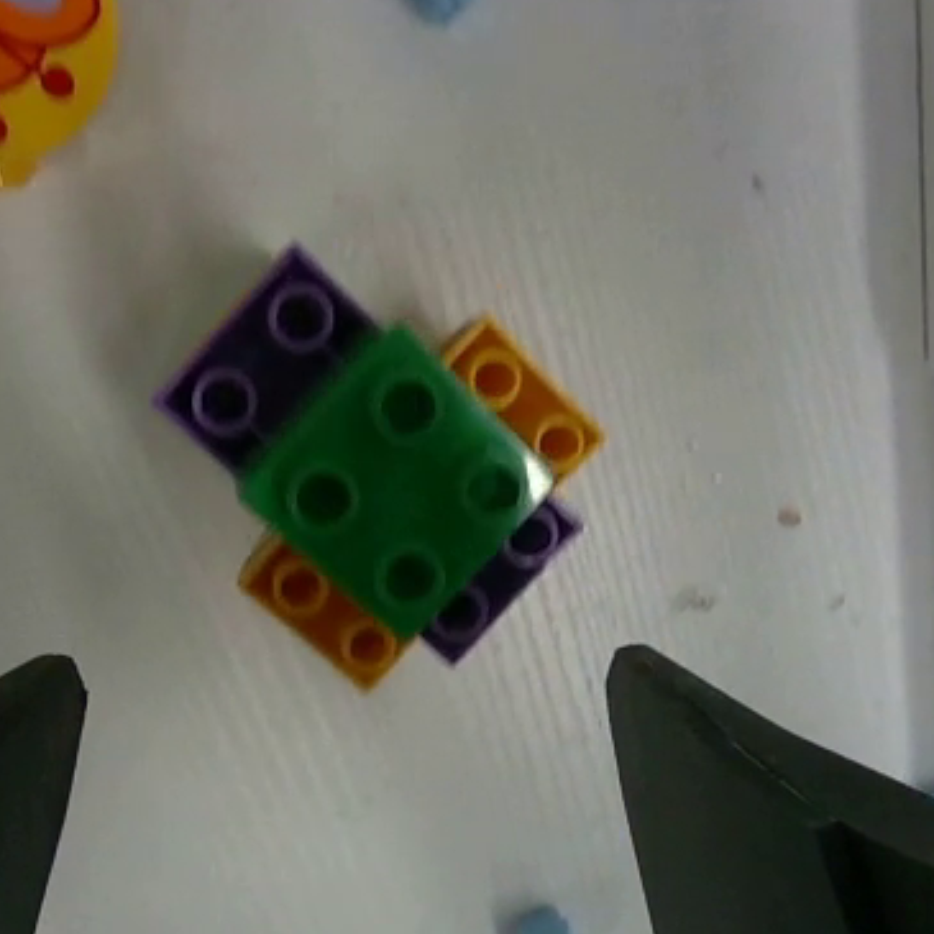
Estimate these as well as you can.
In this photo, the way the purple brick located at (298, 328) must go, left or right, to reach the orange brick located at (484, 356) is right.
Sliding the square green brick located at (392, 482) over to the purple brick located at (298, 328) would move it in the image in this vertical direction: up.
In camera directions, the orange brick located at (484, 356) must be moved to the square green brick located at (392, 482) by 0.016 metres left, 0.023 metres down and 0.036 metres back.
